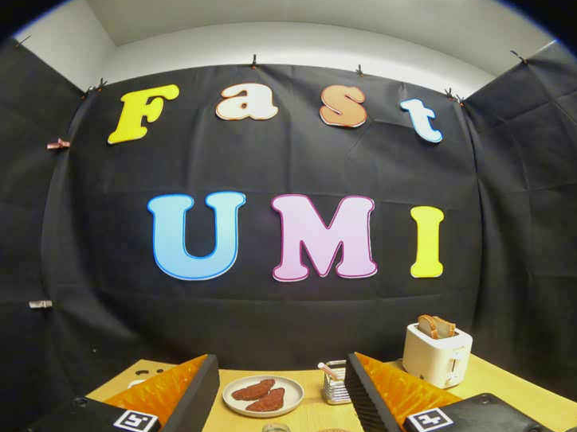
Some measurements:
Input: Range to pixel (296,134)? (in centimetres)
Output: 88.3 cm
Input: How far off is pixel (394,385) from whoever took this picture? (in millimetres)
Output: 89 mm
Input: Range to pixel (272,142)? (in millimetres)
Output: 863 mm
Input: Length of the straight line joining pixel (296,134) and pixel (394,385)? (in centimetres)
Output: 89.9 cm
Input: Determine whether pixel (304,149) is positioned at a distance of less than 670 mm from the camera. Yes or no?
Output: no
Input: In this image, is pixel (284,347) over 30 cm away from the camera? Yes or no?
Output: yes
